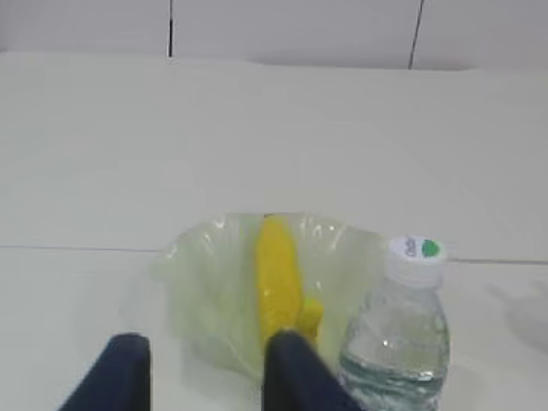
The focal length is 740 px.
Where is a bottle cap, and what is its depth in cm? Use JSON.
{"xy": [415, 260], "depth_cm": 38.6}
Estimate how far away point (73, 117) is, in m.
1.004
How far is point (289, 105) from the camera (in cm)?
107.3
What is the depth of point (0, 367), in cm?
56.4
